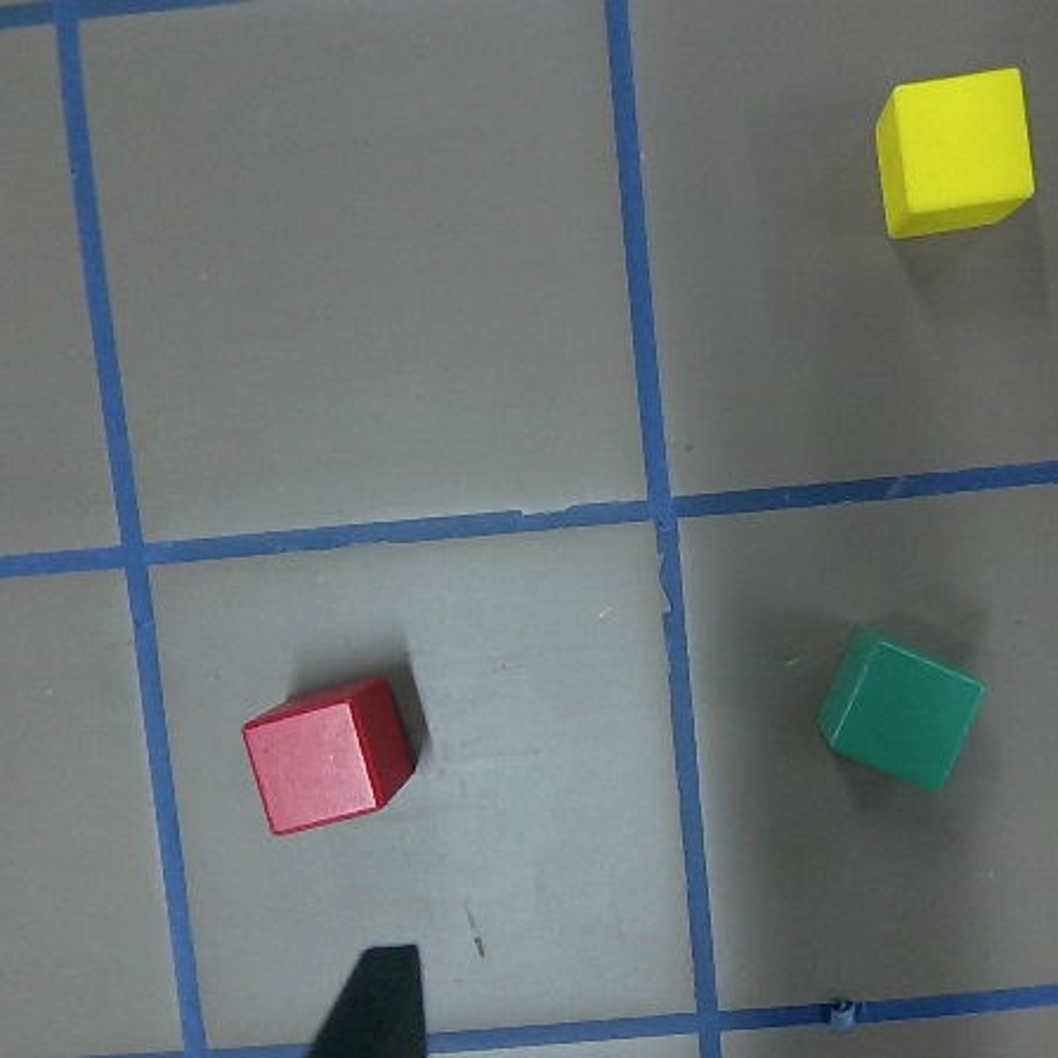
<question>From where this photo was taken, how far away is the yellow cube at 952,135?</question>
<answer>42.8 cm.</answer>
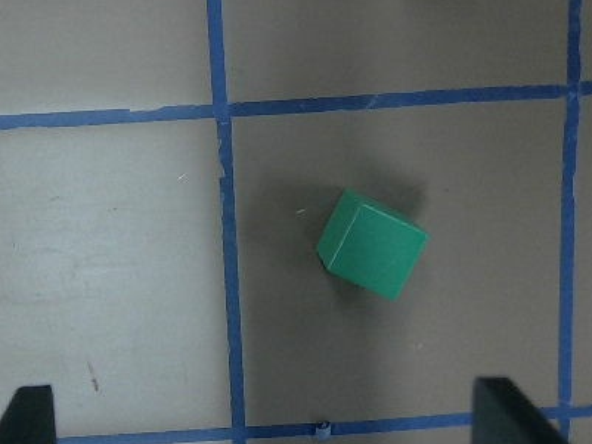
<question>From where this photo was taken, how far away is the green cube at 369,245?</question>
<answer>43.4 cm.</answer>
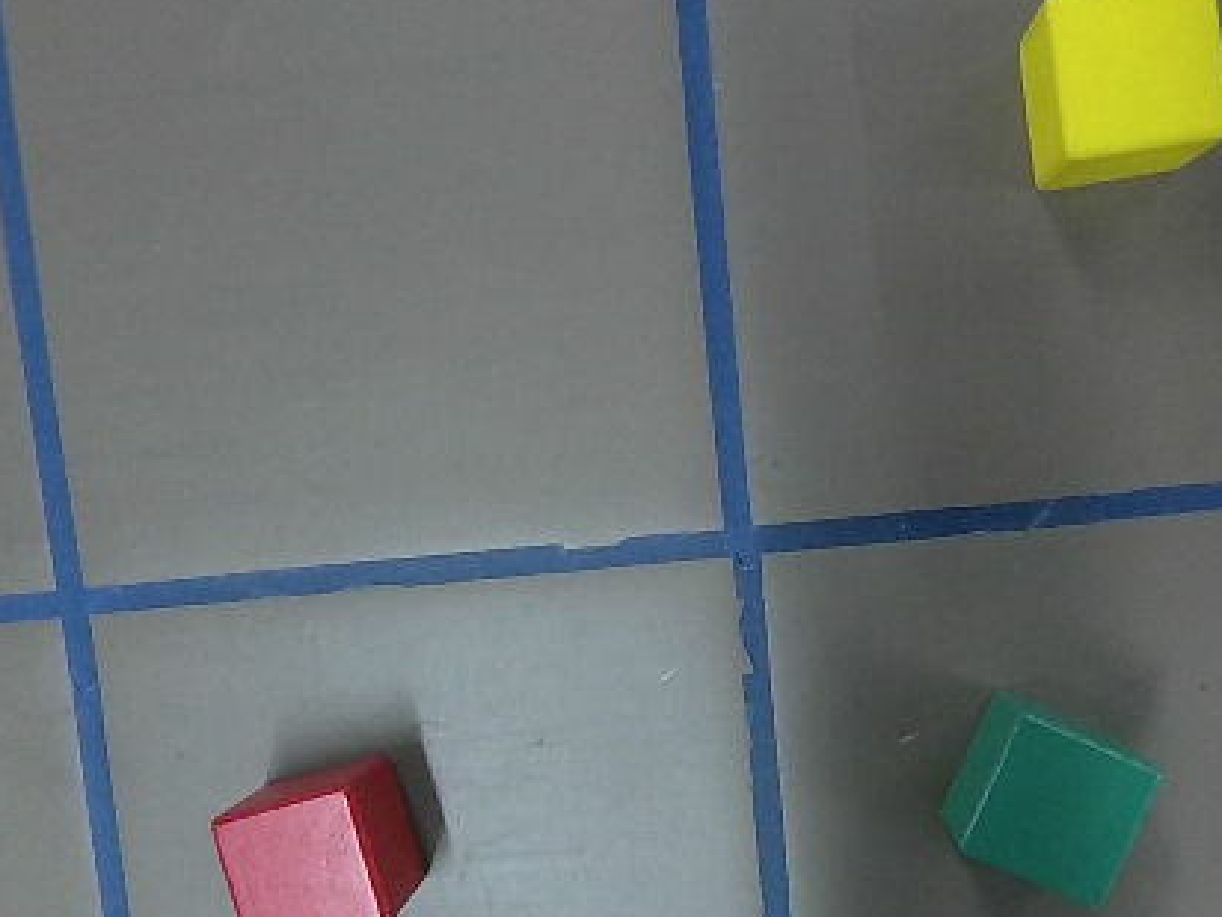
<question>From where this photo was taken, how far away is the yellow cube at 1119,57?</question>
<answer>41.0 cm.</answer>
